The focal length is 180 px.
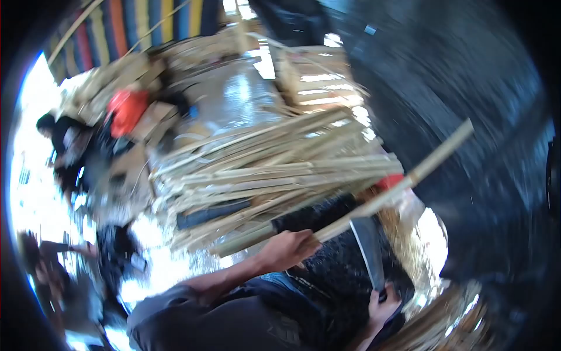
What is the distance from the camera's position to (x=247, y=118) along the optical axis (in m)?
0.846

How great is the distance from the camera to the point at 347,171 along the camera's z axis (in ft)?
2.380

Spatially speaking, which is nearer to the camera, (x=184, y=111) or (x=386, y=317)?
(x=386, y=317)

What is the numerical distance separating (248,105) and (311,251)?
0.810 metres

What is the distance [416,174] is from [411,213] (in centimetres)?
77.6

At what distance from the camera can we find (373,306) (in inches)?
12.85

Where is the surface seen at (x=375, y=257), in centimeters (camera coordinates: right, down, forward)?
(18.1, 15.4, 30.4)

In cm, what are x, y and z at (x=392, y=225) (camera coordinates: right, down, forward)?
(71.6, 29.4, 102.5)

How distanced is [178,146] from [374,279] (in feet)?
3.143

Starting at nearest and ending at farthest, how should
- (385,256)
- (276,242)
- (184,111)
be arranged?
(276,242) < (385,256) < (184,111)

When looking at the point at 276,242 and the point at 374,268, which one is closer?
the point at 374,268

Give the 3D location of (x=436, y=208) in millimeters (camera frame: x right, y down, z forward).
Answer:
(807, 143, 695)

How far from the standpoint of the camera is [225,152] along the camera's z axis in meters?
0.731

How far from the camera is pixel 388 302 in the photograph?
1.040ft

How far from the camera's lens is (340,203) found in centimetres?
65.8

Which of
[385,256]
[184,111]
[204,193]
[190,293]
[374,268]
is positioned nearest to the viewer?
[190,293]

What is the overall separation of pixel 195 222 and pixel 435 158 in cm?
78.4

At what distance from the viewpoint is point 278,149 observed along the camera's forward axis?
0.742 metres

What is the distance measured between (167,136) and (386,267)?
1.172m

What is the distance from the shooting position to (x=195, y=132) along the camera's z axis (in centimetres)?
81.4

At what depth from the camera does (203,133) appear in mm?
809

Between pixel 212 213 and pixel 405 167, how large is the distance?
2.909 ft

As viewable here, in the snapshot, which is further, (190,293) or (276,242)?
(276,242)
